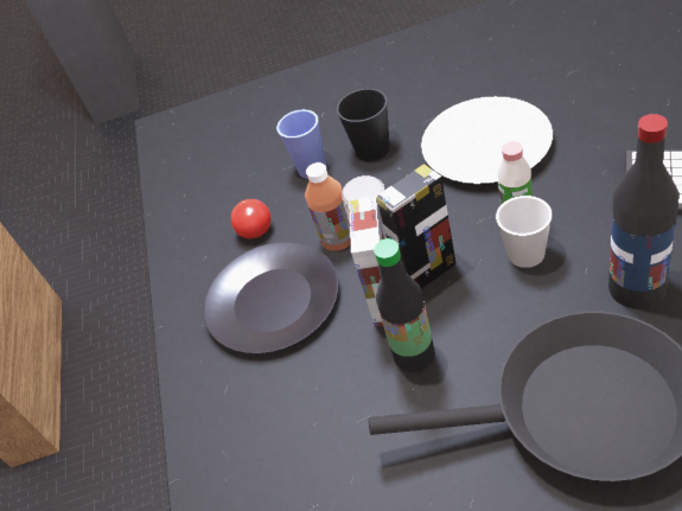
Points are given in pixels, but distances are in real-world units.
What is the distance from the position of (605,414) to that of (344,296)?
16.46 inches

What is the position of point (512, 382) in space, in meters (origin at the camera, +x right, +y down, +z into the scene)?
(0.224, 0.165, 1.028)

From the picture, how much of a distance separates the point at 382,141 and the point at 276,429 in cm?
55.4

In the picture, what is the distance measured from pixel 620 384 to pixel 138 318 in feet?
5.602

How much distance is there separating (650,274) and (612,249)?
5.7 cm

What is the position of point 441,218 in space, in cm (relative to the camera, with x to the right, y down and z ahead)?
(14.4, -5.3, 112.6)

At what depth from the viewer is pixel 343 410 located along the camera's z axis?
108.4cm

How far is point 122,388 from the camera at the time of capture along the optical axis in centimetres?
224.4

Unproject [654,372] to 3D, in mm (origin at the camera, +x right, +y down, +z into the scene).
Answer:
(402, 151, 1018)

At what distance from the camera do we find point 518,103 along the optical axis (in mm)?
1391

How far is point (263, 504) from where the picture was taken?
1018 mm

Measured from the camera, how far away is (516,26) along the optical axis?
1579mm

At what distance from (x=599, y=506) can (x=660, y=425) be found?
132mm

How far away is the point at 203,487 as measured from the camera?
1.053 meters

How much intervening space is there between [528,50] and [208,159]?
0.654 metres

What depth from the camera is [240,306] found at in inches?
49.02

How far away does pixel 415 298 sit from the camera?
1000 millimetres

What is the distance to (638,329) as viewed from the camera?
1.028 metres
